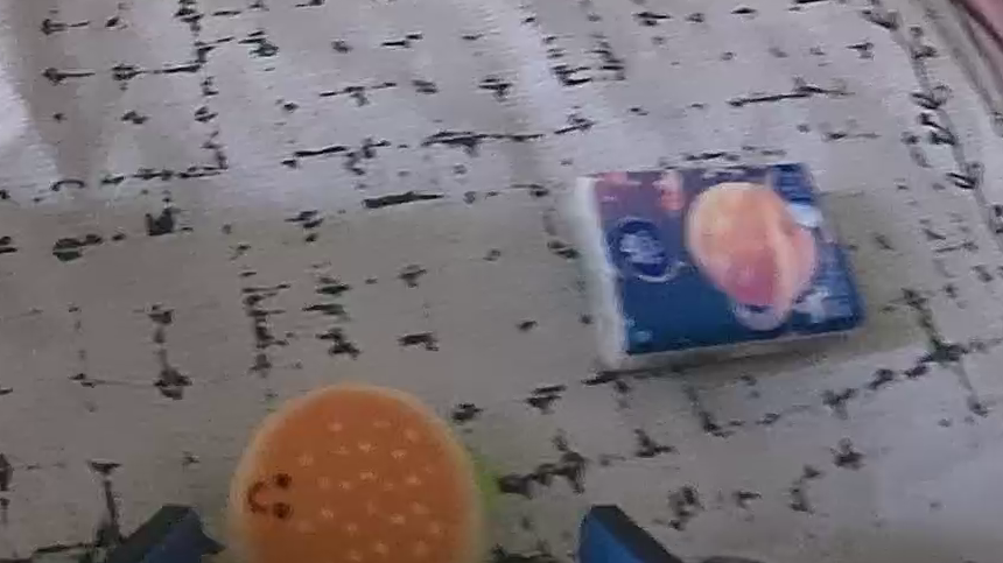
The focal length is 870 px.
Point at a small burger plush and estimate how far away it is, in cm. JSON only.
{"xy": [356, 542], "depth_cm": 15.5}
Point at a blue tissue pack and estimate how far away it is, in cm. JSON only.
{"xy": [727, 265], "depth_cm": 20.9}
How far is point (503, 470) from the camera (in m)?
0.196
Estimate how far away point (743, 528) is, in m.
0.197
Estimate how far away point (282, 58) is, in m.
0.246
